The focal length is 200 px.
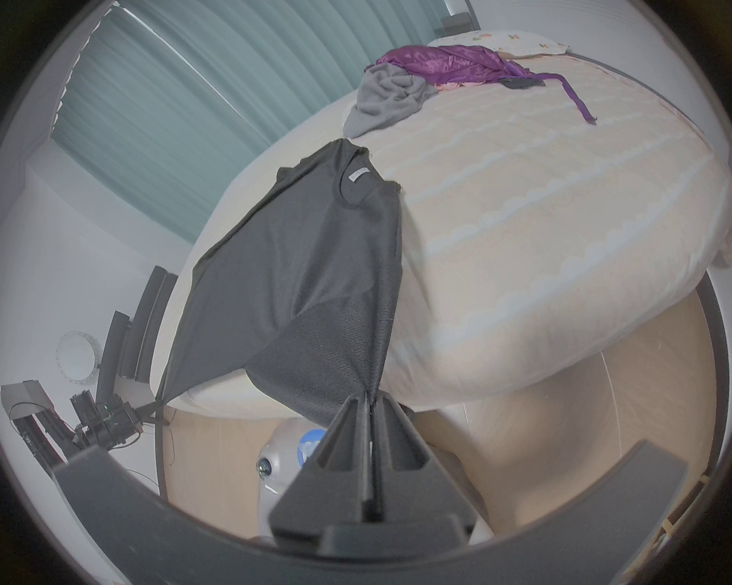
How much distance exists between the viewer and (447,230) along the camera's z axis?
0.562 feet

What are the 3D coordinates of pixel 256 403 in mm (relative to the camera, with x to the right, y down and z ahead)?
(-139, 142, 211)

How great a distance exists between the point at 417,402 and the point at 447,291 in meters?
0.098

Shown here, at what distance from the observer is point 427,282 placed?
0.160 m

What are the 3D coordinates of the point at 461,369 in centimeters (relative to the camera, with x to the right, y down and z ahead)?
(6.8, 5.5, 12.8)

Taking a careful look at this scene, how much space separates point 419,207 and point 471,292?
112 millimetres

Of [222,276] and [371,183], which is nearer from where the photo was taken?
[371,183]

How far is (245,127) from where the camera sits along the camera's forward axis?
3.600 ft

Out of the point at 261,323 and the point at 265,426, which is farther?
the point at 265,426

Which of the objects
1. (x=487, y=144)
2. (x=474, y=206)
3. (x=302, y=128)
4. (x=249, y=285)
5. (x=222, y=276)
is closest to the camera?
(x=474, y=206)

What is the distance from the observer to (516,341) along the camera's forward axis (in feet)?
0.377

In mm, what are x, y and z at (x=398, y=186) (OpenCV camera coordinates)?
(40, -131, 225)

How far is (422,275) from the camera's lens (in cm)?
16.4

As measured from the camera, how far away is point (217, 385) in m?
0.245

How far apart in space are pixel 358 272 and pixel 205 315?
36.3 centimetres

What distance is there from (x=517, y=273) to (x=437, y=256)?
2.62 inches

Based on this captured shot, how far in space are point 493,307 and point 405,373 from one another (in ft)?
0.264

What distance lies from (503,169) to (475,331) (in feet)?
0.587

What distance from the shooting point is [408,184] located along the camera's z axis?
223mm

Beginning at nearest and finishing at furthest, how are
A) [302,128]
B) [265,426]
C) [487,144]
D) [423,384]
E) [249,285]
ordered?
[423,384], [487,144], [249,285], [265,426], [302,128]

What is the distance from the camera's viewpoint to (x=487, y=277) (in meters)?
0.136

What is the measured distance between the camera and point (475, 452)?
0.352 metres

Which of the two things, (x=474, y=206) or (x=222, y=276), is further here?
(x=222, y=276)
